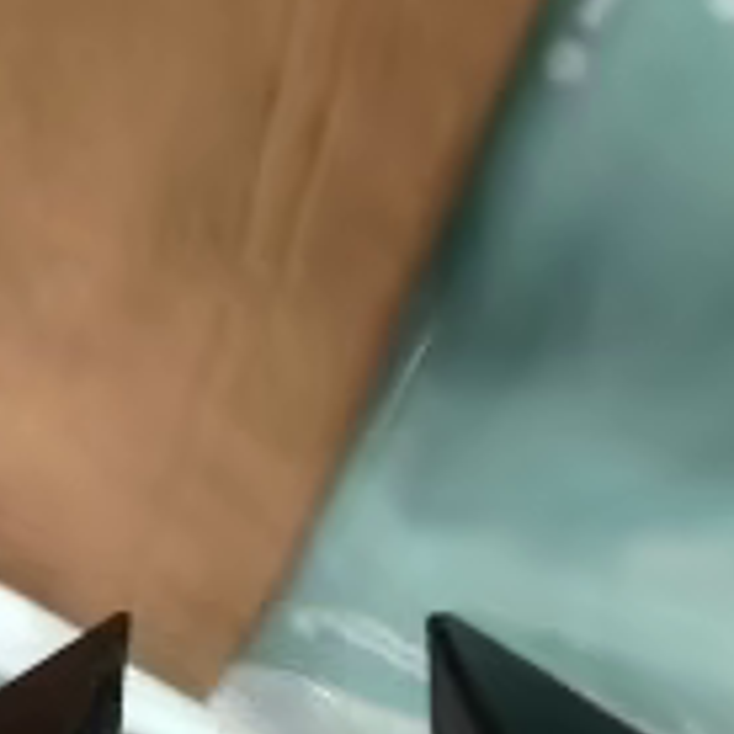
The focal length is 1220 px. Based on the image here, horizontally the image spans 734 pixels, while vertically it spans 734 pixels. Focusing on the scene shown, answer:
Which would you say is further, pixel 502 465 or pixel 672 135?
pixel 502 465

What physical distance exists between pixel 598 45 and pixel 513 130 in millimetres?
15

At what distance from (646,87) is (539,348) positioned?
4.0cm

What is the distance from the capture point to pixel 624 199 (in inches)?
5.25

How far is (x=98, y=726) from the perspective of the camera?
0.541 feet

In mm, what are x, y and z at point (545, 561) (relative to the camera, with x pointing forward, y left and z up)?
(184, -26, -29)

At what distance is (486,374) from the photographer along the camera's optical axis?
0.533 ft

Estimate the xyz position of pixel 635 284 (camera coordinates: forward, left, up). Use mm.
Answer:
(140, -30, 9)

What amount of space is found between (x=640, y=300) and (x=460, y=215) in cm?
2.3

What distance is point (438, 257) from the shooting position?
0.500 feet

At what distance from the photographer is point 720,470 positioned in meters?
0.153

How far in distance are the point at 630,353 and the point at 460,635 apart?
5.9 centimetres

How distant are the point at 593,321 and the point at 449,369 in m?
0.025

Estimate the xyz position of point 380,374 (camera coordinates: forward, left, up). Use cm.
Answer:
(17.2, -0.2, -0.1)

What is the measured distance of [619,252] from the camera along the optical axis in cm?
13.9

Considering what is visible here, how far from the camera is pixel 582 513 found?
0.172 metres

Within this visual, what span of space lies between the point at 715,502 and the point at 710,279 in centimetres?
3.5

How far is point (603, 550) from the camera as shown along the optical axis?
17.5cm

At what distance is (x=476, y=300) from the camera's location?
0.154 metres
